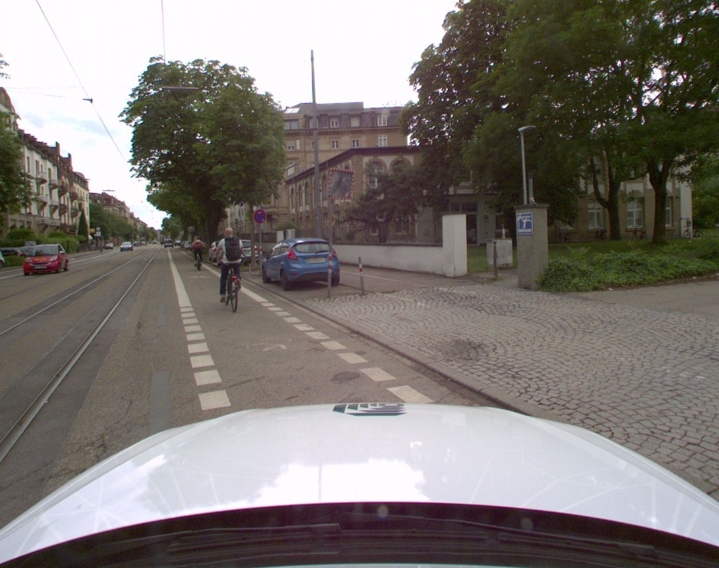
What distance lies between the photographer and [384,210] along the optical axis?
89.3 feet

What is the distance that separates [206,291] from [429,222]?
857 inches

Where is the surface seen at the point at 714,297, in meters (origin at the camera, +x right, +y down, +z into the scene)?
(6.64, 0.22, 8.14)

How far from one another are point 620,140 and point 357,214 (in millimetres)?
15960

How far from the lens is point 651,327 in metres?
6.36

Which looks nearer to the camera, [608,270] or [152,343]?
[152,343]

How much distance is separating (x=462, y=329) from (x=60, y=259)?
23891mm

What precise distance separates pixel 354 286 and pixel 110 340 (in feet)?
21.7

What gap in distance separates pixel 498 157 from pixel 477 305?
468 inches

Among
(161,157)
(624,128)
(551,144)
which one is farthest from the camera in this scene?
(161,157)

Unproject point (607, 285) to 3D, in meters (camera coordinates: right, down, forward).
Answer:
(5.47, 0.01, 9.60)

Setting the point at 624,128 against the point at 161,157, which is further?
the point at 161,157

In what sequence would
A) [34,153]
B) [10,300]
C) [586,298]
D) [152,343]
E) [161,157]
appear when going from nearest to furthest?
[152,343], [586,298], [10,300], [161,157], [34,153]

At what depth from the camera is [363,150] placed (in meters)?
32.9

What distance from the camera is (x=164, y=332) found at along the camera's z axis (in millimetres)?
7197

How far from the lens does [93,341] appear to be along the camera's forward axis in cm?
662

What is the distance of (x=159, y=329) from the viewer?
7426 millimetres

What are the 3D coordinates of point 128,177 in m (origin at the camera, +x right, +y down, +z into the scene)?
(-20.99, -9.64, 38.95)

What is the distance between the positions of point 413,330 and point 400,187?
66.1 feet

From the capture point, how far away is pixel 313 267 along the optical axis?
12.2 meters

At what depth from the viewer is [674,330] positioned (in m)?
6.08

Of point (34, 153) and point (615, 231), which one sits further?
point (34, 153)

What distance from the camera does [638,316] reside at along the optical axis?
6.96m
